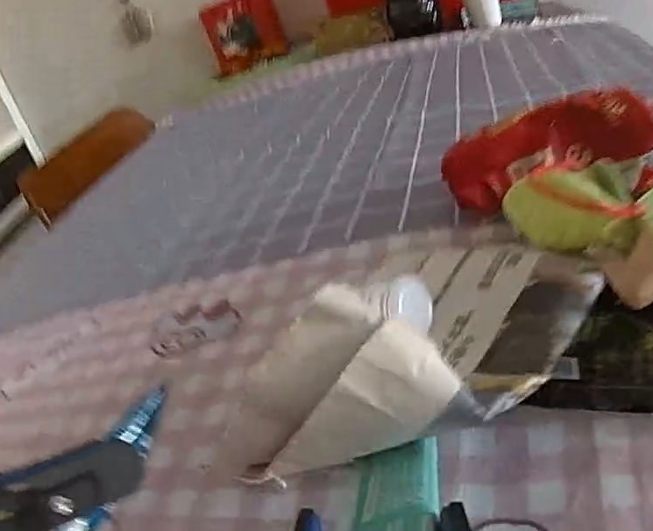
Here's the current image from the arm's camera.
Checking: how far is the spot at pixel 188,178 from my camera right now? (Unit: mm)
602
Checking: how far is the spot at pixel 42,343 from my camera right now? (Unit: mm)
394
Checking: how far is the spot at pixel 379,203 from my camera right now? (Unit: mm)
366
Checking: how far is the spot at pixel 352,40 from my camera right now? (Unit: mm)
959
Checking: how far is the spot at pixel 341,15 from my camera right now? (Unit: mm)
1031
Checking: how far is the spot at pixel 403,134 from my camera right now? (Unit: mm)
473
